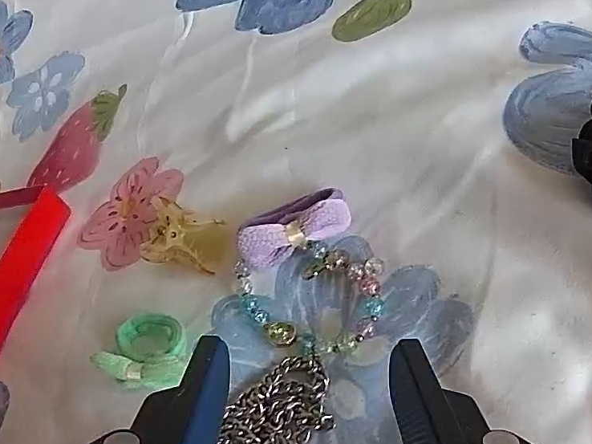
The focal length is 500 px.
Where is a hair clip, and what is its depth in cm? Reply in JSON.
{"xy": [269, 238], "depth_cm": 20.0}
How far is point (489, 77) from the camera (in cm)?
22.9
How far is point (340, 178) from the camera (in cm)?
22.5
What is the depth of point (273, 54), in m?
0.310
